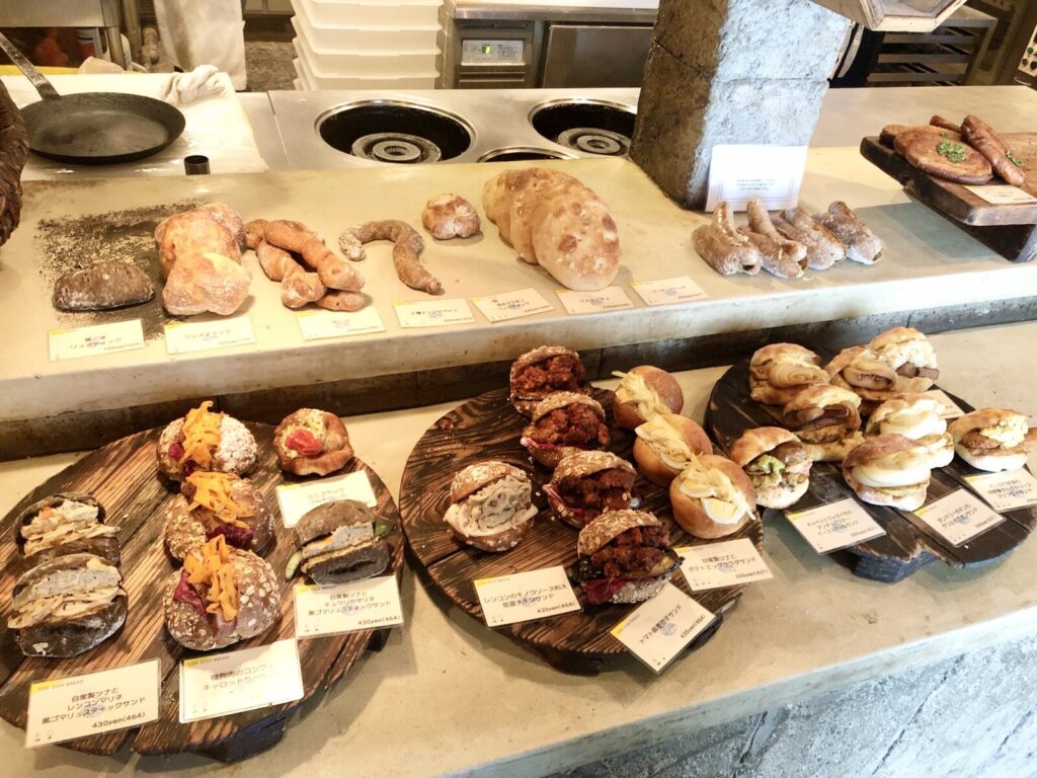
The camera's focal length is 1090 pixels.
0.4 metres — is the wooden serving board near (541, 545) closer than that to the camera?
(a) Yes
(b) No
b
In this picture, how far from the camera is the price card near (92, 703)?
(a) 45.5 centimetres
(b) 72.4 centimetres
b
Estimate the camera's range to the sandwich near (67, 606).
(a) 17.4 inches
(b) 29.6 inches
b
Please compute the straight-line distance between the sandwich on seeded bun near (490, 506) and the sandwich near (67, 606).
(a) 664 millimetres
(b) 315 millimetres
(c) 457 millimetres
b
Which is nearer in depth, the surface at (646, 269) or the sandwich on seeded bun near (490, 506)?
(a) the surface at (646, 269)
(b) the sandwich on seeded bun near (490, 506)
b
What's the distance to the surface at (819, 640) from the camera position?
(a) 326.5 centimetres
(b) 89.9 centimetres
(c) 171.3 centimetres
b
